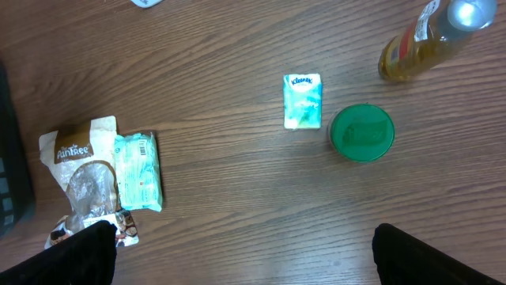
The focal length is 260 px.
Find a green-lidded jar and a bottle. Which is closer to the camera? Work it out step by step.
Green-lidded jar: at (360, 127), depth ≈ 28.3 cm
Bottle: at (438, 34), depth ≈ 21.2 cm
Compare the depths: 21.2 < 28.3
Closer: bottle
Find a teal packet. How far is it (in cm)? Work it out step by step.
Pixel: (136, 154)
Edge pixels: (134, 135), (141, 208)
Size in pixels = sqrt((141 - 134)^2 + (208 - 135)^2) = 73 px
Physical size ≈ 12.0 cm
Depth = focal length * physical size / size in pixels = 260 * 12.0 / 73 = 42.7 cm
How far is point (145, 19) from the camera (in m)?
0.424
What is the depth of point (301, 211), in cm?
38.7
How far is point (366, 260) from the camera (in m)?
0.371
